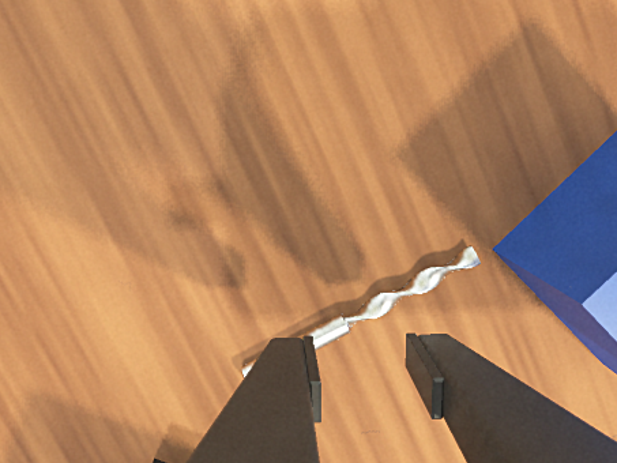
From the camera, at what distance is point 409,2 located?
0.481ft

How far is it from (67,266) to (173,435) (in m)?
0.05

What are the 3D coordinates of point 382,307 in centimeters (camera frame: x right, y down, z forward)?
(1.8, 1.9, 15.7)

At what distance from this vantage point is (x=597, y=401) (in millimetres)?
171

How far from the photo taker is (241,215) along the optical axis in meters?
0.15

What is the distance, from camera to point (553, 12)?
0.492 ft

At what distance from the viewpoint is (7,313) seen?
154mm

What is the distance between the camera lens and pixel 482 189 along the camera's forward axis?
0.16m

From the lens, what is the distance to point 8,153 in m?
0.15

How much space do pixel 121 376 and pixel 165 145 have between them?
0.199 feet

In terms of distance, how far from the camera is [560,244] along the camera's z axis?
0.14 m

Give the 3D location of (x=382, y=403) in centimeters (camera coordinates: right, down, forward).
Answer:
(1.9, 4.6, 16.7)

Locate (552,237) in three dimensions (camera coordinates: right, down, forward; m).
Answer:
(0.055, 0.001, 0.142)

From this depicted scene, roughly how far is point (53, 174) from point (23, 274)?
26mm

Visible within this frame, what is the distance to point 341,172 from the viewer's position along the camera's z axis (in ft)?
0.50
